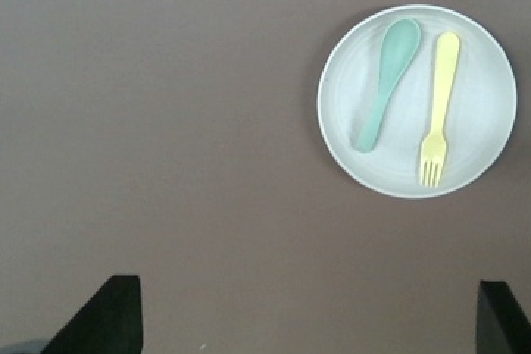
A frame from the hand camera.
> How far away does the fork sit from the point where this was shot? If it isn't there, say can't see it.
23.1 inches.
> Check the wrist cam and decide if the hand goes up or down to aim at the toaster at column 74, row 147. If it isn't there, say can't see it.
can't see it
